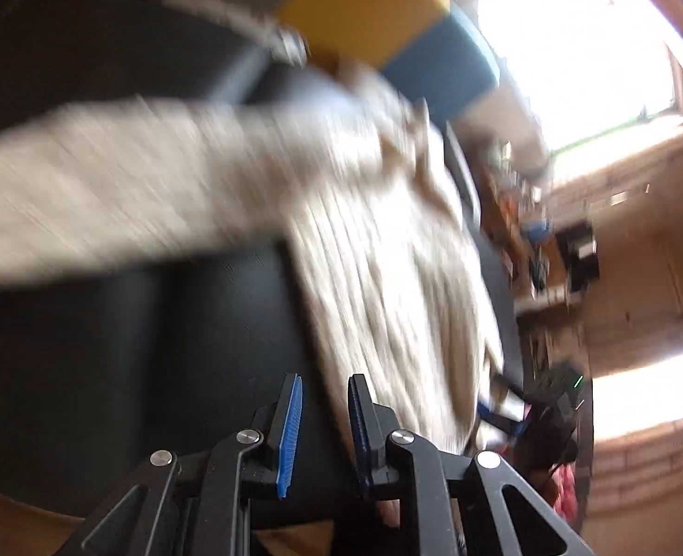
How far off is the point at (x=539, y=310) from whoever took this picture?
2.397 m.
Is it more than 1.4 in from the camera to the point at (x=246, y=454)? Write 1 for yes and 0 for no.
1
